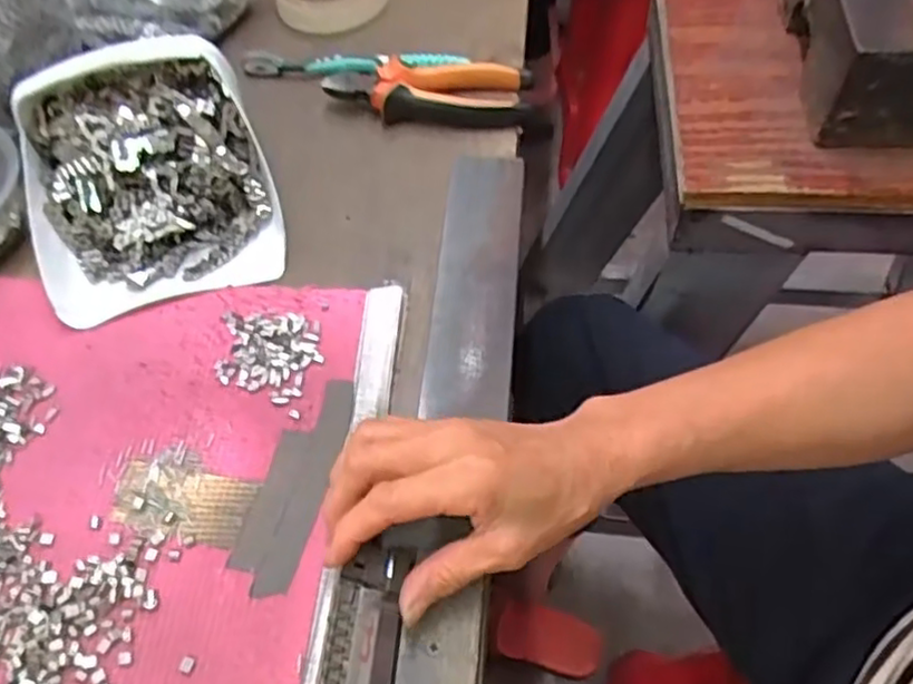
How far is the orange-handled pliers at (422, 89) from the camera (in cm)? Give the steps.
Edge pixels: (328, 94), (542, 105)
True size across the line of sight ≈ 15.8 cm
Apparent size = √((542 − 328)² + (105 − 94)²) = 214 px
Focal length ≈ 740 px
Depth = focal length × true size / apparent size = 740 × 15.8 / 214 = 54.6 cm
